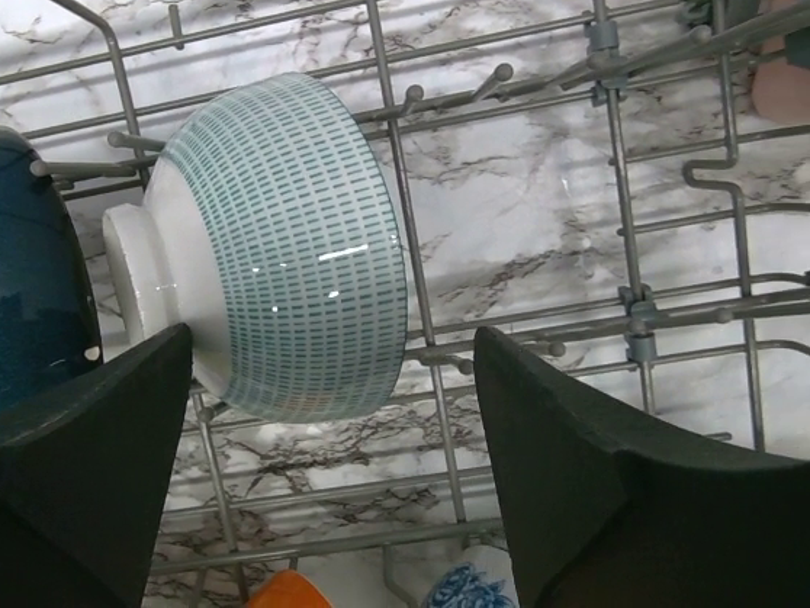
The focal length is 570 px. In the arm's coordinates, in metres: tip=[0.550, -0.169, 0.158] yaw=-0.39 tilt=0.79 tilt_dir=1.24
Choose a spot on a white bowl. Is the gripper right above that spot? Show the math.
White bowl: pixel (260, 241)
Going straight down, the gripper lands at: (331, 338)
Error right in the picture: about -0.017 m
Error up in the picture: about 0.025 m
Picture right, in the arm's axes = (cos(yaw), sin(yaw)) = (cos(-0.39), sin(-0.39)) = (0.925, -0.380)
Picture up, in the arm's axes = (-sin(yaw), cos(yaw)) = (0.380, 0.925)
Move = error right * picture right + error up * picture up = -0.017 * (0.925, -0.380) + 0.025 * (0.380, 0.925) = (-0.006, 0.030) m
Target = tip + move = (0.550, -0.169) + (-0.006, 0.030) = (0.544, -0.139) m
Distance to move = sqrt((-0.006)^2 + 0.030^2) = 0.031 m
Lined up (within 0.02 m)? 0.031 >= 0.02, so no
